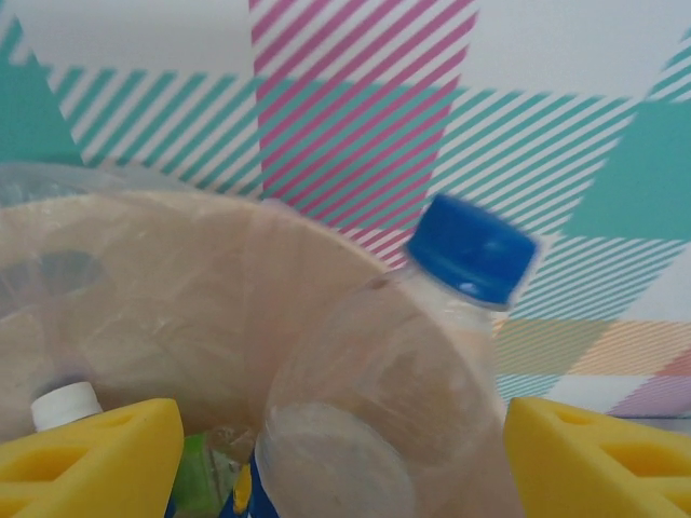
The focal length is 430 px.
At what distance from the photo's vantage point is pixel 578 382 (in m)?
0.399

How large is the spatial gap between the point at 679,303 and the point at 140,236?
363mm

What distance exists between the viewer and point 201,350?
9.36 inches

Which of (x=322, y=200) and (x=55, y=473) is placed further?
(x=322, y=200)

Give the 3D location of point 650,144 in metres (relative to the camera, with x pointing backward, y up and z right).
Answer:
(-0.208, 0.058, 0.154)

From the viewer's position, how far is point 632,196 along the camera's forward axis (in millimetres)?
233

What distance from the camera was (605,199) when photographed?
0.766 ft

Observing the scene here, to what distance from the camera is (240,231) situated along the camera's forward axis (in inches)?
7.38

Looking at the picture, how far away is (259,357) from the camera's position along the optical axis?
0.784ft

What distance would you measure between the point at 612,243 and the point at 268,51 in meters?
0.230

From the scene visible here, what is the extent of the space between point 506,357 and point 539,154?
20.8 centimetres

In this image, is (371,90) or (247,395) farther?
(247,395)

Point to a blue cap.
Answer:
(471, 250)

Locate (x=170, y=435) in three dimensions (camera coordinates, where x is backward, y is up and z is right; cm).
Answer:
(-8.7, -3.6, -3.5)

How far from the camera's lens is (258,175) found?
0.709ft

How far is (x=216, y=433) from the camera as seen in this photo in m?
0.277

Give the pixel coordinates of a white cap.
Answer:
(65, 405)

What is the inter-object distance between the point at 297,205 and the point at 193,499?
0.186 m

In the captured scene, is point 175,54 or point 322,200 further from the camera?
point 322,200
